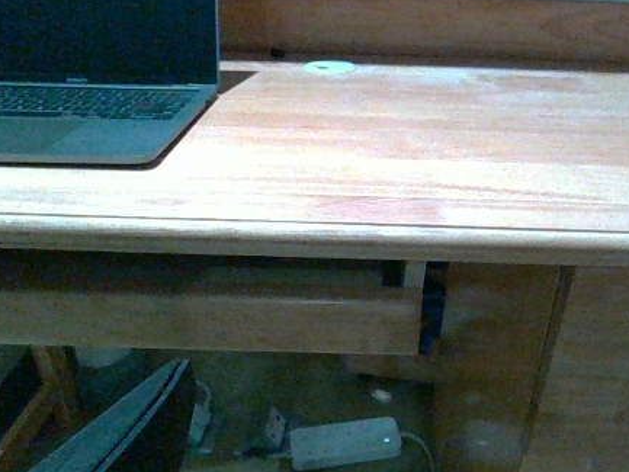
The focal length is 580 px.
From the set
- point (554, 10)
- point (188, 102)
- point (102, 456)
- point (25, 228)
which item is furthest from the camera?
point (554, 10)

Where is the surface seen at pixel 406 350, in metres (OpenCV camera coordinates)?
(0.063, 0.079, 0.392)

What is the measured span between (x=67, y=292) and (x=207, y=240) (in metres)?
0.103

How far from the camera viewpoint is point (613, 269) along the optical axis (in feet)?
1.158

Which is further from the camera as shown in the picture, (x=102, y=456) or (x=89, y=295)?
(x=89, y=295)

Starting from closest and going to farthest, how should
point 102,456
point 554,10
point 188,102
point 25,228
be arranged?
point 102,456 < point 25,228 < point 188,102 < point 554,10

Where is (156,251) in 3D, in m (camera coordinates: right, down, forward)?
(-0.098, 0.010, 0.371)

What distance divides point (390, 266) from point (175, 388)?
0.979 ft

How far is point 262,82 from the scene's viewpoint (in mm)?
665

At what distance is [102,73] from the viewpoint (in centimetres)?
63.3

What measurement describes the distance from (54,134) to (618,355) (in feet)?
1.539

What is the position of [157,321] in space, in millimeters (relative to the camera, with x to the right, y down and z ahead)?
(-105, 58, 398)

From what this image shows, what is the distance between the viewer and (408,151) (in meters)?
0.469

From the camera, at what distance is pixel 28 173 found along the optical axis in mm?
431

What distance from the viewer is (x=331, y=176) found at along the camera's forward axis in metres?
0.424

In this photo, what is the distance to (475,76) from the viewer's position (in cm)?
69.0

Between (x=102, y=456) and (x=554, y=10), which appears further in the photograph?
(x=554, y=10)

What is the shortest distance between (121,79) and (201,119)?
14.8 cm

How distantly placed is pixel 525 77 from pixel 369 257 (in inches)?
17.71

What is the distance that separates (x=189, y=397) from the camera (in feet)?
0.339

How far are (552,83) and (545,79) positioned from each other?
22 millimetres

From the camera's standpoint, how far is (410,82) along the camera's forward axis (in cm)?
67.1

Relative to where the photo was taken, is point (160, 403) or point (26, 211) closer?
point (160, 403)
